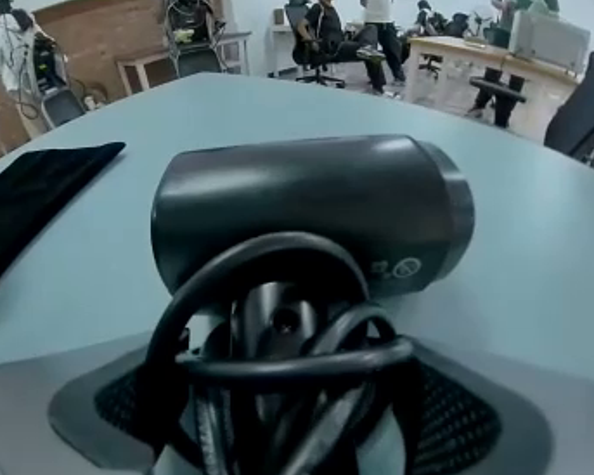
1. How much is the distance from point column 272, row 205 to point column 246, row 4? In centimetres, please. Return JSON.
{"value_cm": 361.4}
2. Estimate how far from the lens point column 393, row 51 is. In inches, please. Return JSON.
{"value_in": 103.4}
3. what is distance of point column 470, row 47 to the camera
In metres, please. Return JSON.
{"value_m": 1.085}
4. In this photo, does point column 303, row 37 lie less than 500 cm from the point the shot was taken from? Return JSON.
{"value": true}
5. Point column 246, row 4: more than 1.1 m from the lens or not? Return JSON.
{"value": true}
